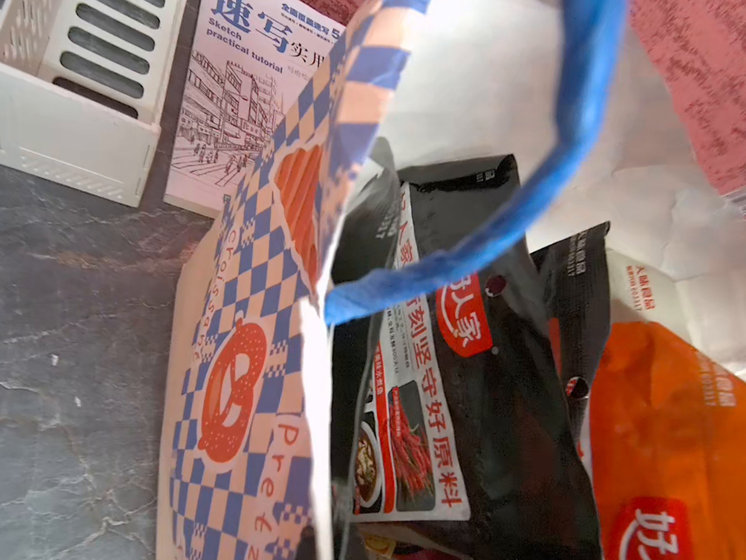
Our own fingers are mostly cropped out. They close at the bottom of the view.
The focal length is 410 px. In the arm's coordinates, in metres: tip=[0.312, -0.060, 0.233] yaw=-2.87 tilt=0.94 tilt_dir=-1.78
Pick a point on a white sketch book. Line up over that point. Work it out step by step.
White sketch book: pixel (264, 41)
Spot straight below the gripper: (155, 492)
Error right in the picture ≈ 0.050 m
Error up in the picture ≈ 0.384 m
Picture right, in the arm's axes = (cos(yaw), sin(yaw)) = (cos(-2.87), sin(-2.87)) = (-0.963, -0.268)
Picture up, in the arm's axes = (-sin(yaw), cos(yaw)) = (0.268, -0.963)
Move = error right × picture right + error up × picture up = 0.050 × (-0.963, -0.268) + 0.384 × (0.268, -0.963) = (0.055, -0.383) m
New position = tip + move = (0.312, -0.060) + (0.055, -0.383) = (0.367, -0.443) m
Distance to move = √(0.055² + (-0.383)²) = 0.387 m
Lined up before moving (within 0.02 m)? 0.387 ≥ 0.02, so no
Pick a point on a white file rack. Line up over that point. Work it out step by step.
White file rack: pixel (2, 51)
Spot straight below the gripper: (155, 492)
Error right in the picture ≈ -0.118 m
Error up in the picture ≈ 0.213 m
Picture right, in the arm's axes = (cos(yaw), sin(yaw)) = (cos(-2.87), sin(-2.87)) = (-0.963, -0.268)
Picture up, in the arm's axes = (-sin(yaw), cos(yaw)) = (0.268, -0.963)
Move = error right × picture right + error up × picture up = -0.118 × (-0.963, -0.268) + 0.213 × (0.268, -0.963) = (0.171, -0.173) m
New position = tip + move = (0.312, -0.060) + (0.171, -0.173) = (0.483, -0.233) m
Distance to move = √(0.171² + (-0.173)²) = 0.243 m
Lined up before moving (within 0.02 m)? 0.243 ≥ 0.02, so no
